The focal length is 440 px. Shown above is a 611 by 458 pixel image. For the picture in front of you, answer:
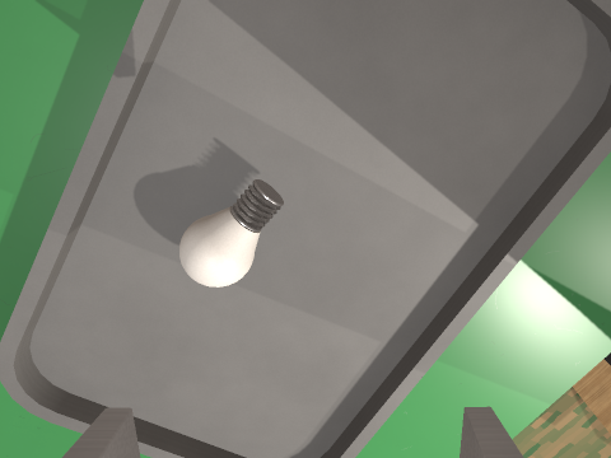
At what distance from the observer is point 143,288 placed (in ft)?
0.746

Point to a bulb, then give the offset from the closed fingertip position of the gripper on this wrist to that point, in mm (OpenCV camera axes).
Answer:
(228, 237), offset (-31, -50, 79)

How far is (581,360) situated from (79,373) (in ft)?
0.941

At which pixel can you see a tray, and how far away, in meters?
(362, 235), 0.218 meters

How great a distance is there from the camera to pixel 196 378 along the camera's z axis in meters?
0.250

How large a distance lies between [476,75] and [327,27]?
0.223 feet

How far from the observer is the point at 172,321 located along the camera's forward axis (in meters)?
0.235

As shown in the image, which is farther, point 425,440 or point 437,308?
point 425,440

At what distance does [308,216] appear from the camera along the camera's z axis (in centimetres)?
21.4

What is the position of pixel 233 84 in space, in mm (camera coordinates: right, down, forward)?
(-30, -62, 190)

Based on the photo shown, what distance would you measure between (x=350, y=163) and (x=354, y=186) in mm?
11

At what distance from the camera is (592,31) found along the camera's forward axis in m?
0.182

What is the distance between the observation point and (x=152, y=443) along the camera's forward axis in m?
0.251

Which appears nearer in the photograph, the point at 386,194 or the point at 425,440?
the point at 386,194

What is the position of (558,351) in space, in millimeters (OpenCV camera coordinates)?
(149, 72, 251)

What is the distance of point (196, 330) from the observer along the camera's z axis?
9.36 inches

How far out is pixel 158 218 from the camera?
21.3 cm

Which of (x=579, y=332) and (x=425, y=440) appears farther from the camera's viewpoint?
(x=425, y=440)

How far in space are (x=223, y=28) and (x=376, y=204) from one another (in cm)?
10.1
